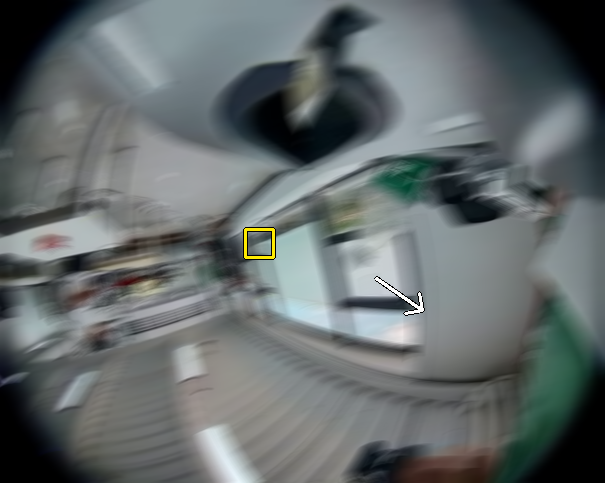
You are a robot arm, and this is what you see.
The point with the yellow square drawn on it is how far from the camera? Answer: 2.92 m
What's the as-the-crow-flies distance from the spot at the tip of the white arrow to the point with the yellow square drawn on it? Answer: 2.80 m
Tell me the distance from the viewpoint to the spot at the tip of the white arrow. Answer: 0.88 m
